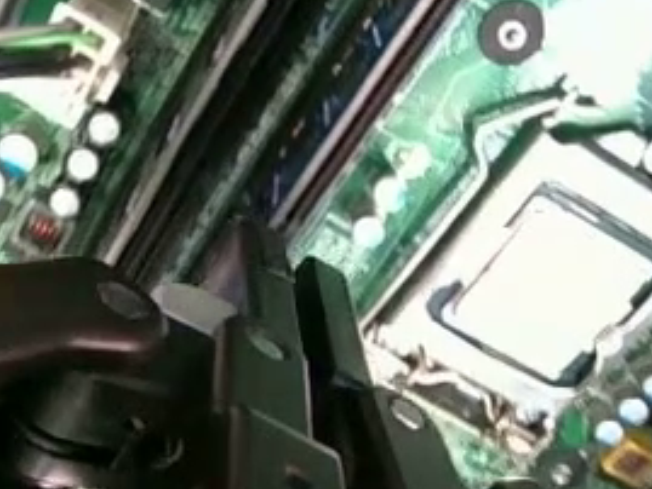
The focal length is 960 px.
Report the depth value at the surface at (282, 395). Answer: Around 11.4 centimetres.
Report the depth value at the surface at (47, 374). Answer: Around 10.3 centimetres.
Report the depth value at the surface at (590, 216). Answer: Around 19.8 centimetres.
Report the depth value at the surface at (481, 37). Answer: Around 18.5 centimetres.
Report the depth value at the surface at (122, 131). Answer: Around 18.2 centimetres.
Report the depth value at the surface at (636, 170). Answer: Around 19.5 centimetres.
